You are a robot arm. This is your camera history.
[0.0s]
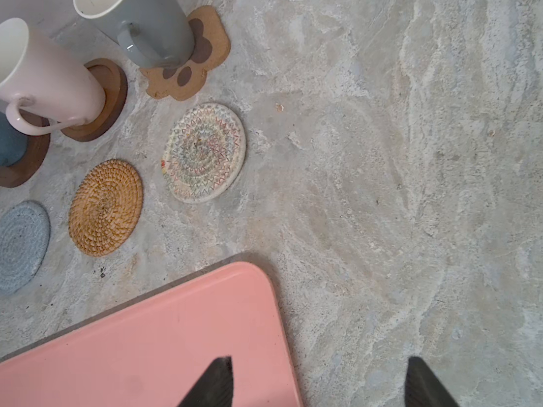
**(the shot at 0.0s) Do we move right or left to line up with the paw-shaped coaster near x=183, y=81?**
left

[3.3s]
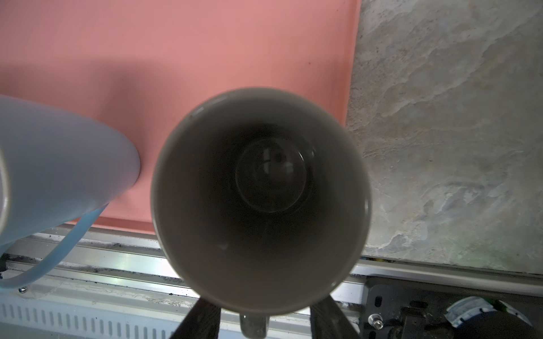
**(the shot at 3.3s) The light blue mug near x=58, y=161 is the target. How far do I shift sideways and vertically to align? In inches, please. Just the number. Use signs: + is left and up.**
[+4.7, +1.9]

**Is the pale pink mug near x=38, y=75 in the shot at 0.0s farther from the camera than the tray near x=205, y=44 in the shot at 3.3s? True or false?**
true

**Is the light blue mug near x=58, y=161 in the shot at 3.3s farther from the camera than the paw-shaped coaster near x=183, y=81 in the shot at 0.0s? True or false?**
false

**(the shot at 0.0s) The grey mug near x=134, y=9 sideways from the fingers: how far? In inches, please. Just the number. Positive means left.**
+6.4

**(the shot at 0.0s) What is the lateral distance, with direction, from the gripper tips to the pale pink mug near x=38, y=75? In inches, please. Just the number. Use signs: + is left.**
+10.9

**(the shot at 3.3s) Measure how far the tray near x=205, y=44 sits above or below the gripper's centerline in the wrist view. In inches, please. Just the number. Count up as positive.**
+4.5

